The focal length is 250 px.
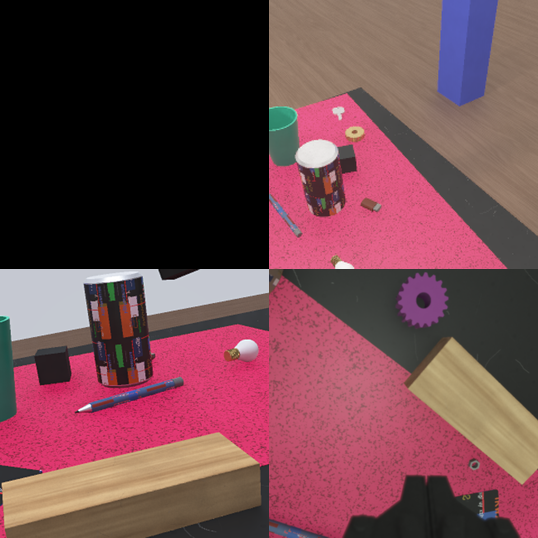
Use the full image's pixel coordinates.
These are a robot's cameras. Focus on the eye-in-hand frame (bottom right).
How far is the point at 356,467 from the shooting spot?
238 millimetres

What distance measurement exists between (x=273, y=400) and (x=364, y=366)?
0.08m

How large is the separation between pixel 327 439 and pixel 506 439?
0.16m

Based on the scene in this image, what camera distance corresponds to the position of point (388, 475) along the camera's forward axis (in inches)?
9.62

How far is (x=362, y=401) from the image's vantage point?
0.22 metres

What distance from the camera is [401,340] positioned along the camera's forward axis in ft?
0.70

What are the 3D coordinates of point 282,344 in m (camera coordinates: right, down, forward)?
(-0.099, -0.049, 0.203)

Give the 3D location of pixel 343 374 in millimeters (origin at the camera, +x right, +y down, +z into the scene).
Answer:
(-52, -25, 215)

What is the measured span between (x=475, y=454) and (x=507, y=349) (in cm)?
10.6

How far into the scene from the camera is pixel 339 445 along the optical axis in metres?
0.23

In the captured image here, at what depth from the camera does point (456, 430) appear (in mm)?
241

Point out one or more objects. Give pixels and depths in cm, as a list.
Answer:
- block [481,409]: 20.8 cm
- gear [428,296]: 18.9 cm
- nut [474,466]: 25.1 cm

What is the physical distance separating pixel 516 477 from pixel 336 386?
0.18 metres

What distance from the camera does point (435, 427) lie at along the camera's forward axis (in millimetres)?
238

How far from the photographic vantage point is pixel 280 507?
0.24 metres
